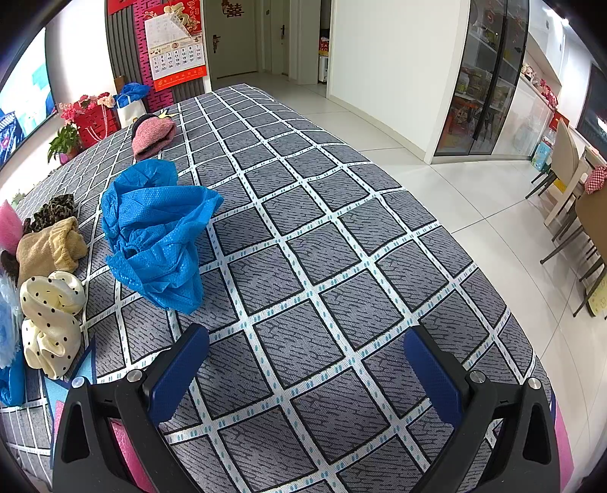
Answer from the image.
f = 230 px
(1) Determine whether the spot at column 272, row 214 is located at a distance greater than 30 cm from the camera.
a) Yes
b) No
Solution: b)
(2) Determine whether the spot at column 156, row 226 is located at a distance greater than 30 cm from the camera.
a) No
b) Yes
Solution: a)
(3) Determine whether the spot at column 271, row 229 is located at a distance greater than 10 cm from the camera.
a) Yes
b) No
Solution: a)
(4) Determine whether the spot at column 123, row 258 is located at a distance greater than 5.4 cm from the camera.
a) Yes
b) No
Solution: a)
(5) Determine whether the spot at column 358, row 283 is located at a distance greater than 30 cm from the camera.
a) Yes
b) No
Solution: b)
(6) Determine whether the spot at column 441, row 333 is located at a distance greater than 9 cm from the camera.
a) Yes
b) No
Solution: a)
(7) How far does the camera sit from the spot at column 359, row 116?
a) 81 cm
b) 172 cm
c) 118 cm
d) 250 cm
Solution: b)
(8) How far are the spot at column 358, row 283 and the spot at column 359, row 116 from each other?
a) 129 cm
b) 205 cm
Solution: b)
